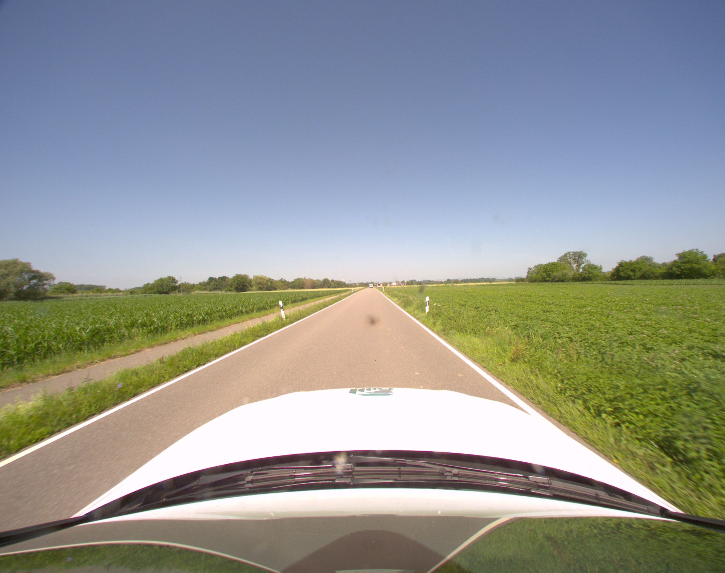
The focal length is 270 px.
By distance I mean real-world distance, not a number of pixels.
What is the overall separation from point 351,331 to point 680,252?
11456 cm

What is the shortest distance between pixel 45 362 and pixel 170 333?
14.1 feet

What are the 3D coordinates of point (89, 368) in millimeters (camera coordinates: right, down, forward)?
(-7300, 2159, 7121)

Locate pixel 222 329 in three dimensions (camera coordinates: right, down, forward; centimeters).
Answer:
(-729, 219, 1361)

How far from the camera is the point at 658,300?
1705 cm

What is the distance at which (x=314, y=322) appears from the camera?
1233 centimetres

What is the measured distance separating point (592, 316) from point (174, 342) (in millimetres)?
16009

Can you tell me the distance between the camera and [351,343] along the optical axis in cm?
712

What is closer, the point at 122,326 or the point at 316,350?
the point at 316,350

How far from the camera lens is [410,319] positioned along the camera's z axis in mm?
12202

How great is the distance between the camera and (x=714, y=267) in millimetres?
71334

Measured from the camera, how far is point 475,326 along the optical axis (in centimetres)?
770

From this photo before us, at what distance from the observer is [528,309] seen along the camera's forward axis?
13464mm

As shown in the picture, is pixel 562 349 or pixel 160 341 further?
pixel 160 341

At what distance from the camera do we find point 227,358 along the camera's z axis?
634 centimetres

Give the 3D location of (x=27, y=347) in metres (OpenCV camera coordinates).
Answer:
(-9.04, 1.64, 7.21)

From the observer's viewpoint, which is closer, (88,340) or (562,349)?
(562,349)

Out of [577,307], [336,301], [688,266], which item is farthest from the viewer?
[688,266]

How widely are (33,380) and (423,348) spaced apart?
895 centimetres

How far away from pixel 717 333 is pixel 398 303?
17024 millimetres

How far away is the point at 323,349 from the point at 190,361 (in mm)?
2860

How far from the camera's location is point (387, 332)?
874 cm

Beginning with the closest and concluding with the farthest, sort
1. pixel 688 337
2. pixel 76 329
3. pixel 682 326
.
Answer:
pixel 688 337 → pixel 682 326 → pixel 76 329
